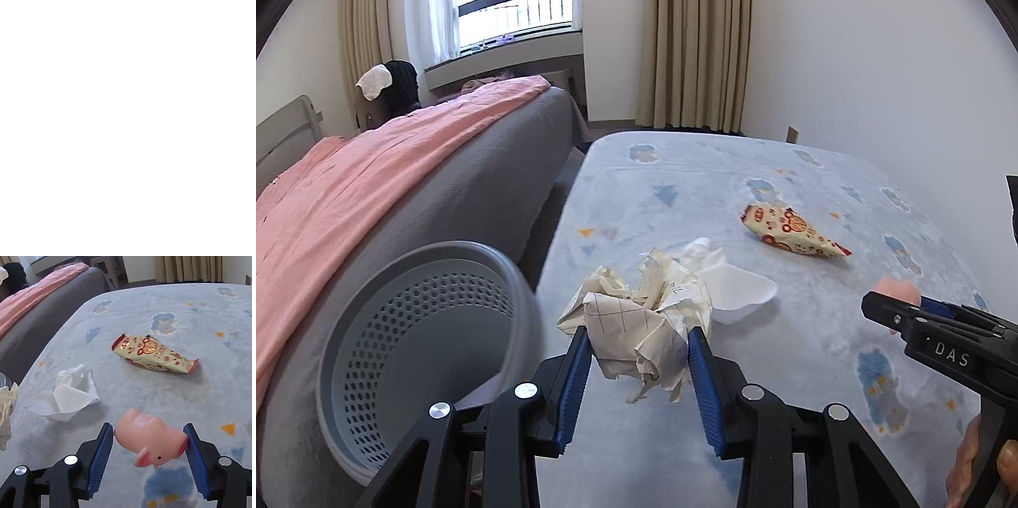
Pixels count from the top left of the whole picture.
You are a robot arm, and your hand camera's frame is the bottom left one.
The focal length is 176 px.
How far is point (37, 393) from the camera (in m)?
0.252
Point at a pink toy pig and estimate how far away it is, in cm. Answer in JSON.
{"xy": [150, 440], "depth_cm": 10.3}
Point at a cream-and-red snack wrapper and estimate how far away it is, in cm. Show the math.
Position in the image: (153, 357)
Opposite edges: (146, 369), (160, 342)
Apparent size = sqrt((160 - 146)**2 + (369 - 342)**2) = 30 px
Physical size ~ 4.1 cm
Distance from the camera = focal length * physical size / apparent size = 176 * 4.1 / 30 = 24.1 cm
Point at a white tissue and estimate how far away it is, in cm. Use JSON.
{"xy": [67, 394], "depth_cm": 19.9}
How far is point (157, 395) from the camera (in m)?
0.214
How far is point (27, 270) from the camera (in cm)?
168.6
